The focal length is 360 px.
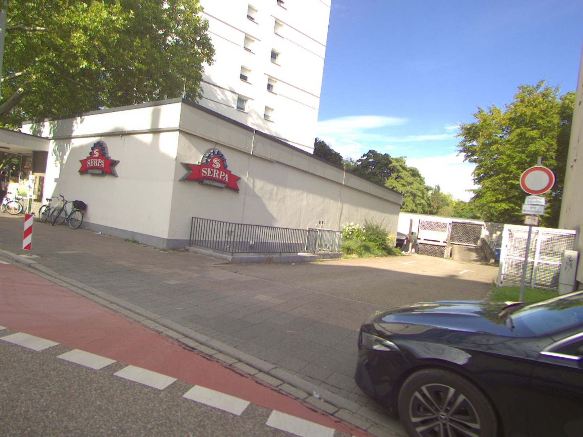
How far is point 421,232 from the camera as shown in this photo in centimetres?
4096

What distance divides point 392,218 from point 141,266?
22620 millimetres

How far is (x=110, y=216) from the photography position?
1261 cm

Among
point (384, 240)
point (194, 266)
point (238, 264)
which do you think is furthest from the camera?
point (384, 240)

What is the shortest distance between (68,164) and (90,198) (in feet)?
7.91

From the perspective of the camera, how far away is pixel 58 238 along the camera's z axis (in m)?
10.7

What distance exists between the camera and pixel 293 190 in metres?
16.2

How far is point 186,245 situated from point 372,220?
15854mm

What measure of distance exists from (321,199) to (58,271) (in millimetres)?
13156

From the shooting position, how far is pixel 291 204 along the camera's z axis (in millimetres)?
16164

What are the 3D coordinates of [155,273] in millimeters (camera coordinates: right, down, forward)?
(-2963, 1147, 7638)

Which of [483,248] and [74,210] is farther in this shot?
[483,248]

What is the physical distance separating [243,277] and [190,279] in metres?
1.32

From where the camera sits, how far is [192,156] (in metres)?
11.2

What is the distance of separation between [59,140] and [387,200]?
2051 cm

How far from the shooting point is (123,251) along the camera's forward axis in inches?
383

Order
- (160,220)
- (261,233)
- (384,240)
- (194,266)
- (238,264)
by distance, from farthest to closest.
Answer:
(384,240), (261,233), (160,220), (238,264), (194,266)

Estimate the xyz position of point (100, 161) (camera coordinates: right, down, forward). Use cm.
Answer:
(-704, -202, 1297)

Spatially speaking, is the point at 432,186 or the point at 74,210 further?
the point at 432,186

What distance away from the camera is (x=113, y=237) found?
12238 millimetres

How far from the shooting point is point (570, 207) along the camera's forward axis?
1603 centimetres

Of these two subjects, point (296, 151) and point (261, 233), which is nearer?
point (261, 233)

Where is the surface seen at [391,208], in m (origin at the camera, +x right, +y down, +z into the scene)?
(7.46, -0.71, 27.40)
